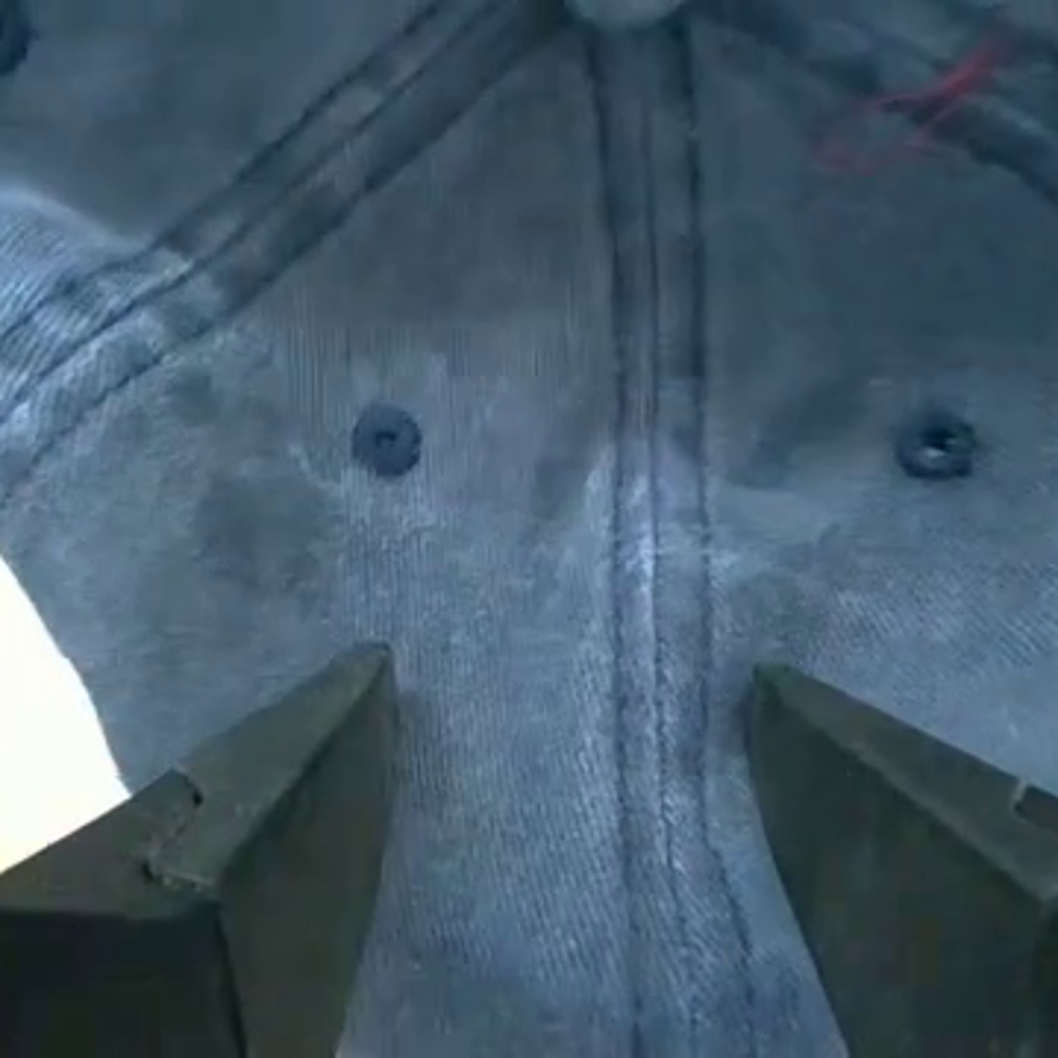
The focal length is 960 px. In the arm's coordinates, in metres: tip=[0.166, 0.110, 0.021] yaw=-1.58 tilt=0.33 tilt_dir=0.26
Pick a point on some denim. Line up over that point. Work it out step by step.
Denim: at (486, 218)
Spot straight below the gripper: (566, 697)
Offset right in the picture ≈ -0.010 m
Offset up in the picture ≈ 0.059 m
Picture right, in the arm's axes = (cos(yaw), sin(yaw)) = (cos(-1.58), sin(-1.58)) = (-0.009, -1.000)
Picture up, in the arm's axes = (-sin(yaw), cos(yaw)) = (1.000, -0.009)
Move = offset right · picture right + offset up · picture up = -0.010 · (-0.009, -1.000) + 0.059 · (1.000, -0.009) = (0.059, 0.009) m
New position = tip + move = (0.166, 0.110) + (0.059, 0.009) = (0.225, 0.119) m
Length of the move = √(0.059² + 0.009²) = 0.060 m
Lined up before moving (within 0.02 m)? 0.060 ≥ 0.02, so no
